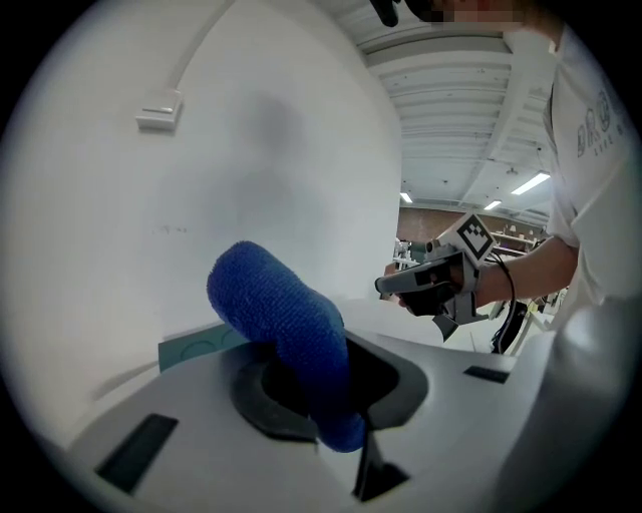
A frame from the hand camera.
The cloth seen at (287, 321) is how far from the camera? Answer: 2.5 inches
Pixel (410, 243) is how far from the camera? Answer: 136.6 inches
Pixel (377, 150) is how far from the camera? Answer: 38.4 inches
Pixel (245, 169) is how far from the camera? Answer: 13.8 inches
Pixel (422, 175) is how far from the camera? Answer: 116.7 inches
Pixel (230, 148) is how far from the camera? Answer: 12.0 inches
